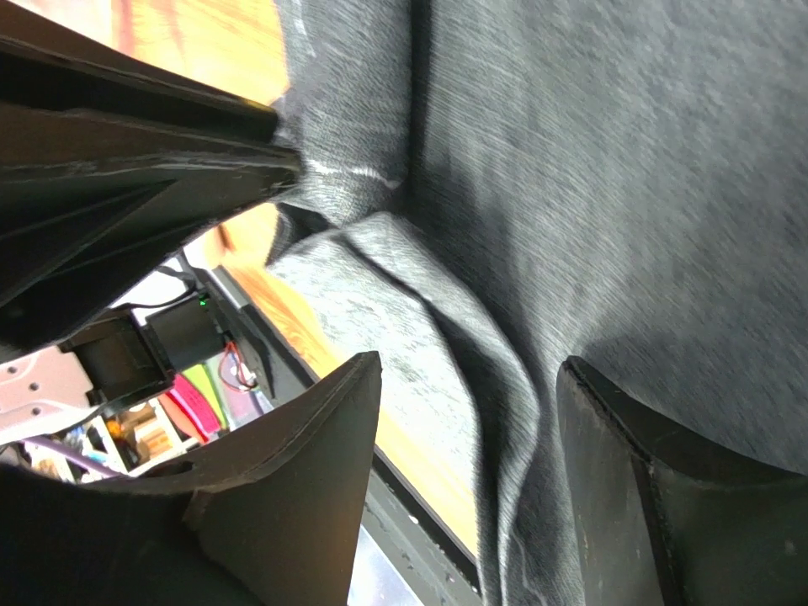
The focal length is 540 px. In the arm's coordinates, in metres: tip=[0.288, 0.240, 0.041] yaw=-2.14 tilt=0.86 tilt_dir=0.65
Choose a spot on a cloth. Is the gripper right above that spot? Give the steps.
Cloth: pixel (671, 188)
Going straight down, the gripper lands at: (508, 337)
Error right in the picture ≈ 0.036 m
Error up in the picture ≈ 0.056 m
Picture right, in the arm's axes = (cos(yaw), sin(yaw)) = (cos(-2.14), sin(-2.14)) = (-0.539, -0.842)
Picture up, in the arm's axes = (-sin(yaw), cos(yaw)) = (0.842, -0.539)
Move = error right × picture right + error up × picture up = 0.036 × (-0.539, -0.842) + 0.056 × (0.842, -0.539) = (0.028, -0.060) m
Goal = tip + move = (0.288, 0.240) + (0.028, -0.060) = (0.316, 0.180) m
Length of the move = √(0.028² + (-0.060)²) = 0.066 m
Lined up (within 0.02 m)? 0.066 ≥ 0.02, so no
